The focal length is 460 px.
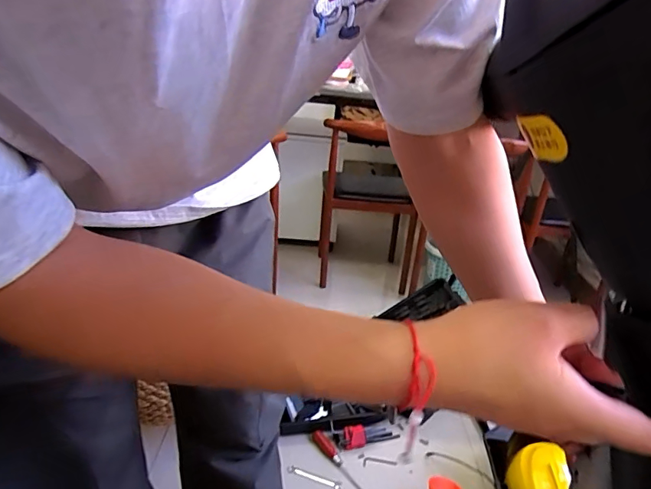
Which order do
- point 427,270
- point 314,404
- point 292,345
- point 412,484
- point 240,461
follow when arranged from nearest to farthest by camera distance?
point 292,345 → point 240,461 → point 412,484 → point 314,404 → point 427,270

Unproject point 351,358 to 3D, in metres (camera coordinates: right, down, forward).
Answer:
(0.013, 0.056, 0.227)

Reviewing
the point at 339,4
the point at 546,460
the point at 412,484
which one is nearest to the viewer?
the point at 339,4

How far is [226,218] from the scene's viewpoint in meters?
0.559

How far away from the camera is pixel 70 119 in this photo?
9.35 inches

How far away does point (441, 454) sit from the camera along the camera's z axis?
1.163m

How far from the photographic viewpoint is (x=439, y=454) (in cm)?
115.7

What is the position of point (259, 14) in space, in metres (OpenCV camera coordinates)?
(-0.036, -0.125, 0.258)

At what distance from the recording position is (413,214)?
1.803 metres

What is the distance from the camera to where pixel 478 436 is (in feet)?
3.931

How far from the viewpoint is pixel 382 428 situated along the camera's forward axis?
3.995ft

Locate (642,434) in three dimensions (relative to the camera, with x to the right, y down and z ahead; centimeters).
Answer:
(15.5, 9.3, 21.7)

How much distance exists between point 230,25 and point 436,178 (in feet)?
0.689

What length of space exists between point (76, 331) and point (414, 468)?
105.8 cm

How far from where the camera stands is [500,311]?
0.228 meters

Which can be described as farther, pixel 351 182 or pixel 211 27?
pixel 351 182

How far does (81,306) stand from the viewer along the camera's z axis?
10.28 inches

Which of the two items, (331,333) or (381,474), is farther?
(381,474)

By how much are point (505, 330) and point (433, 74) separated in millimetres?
189

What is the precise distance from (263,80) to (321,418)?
3.680ft

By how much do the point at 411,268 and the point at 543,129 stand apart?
156.9 centimetres

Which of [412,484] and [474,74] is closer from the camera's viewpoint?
[474,74]

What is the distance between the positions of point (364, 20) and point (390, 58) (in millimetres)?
42
